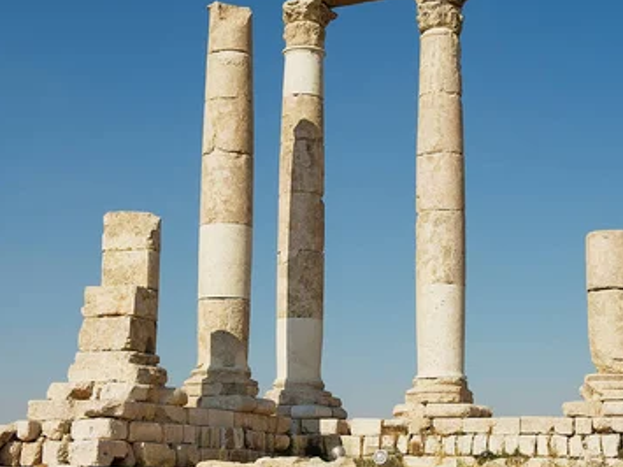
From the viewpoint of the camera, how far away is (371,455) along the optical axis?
2386 centimetres

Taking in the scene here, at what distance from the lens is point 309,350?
2603 cm

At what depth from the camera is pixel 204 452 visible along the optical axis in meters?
21.1

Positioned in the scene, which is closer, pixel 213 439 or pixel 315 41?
pixel 213 439

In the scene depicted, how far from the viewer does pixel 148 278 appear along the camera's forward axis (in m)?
20.7

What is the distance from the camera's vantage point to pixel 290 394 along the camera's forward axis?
25780 mm

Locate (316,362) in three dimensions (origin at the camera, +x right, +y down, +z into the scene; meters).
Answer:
(0.11, 2.62, 26.08)

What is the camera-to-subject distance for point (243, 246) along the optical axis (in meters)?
24.0

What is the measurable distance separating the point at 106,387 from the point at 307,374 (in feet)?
22.9

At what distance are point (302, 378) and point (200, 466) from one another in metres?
7.02

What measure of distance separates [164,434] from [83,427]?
1644 millimetres

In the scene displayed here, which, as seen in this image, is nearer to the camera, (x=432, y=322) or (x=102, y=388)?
(x=102, y=388)

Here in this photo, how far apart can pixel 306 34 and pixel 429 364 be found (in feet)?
24.9

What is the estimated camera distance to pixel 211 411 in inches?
858

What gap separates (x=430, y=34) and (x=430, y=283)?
17.0ft

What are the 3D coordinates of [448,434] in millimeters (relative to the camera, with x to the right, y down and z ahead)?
(2513, 3691, 23497)

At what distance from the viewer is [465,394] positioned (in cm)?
2449

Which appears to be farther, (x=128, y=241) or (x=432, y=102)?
(x=432, y=102)

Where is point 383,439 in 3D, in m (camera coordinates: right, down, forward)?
(1.35, 3.86, 24.00)

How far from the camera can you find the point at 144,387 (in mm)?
19620

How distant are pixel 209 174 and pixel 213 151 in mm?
433
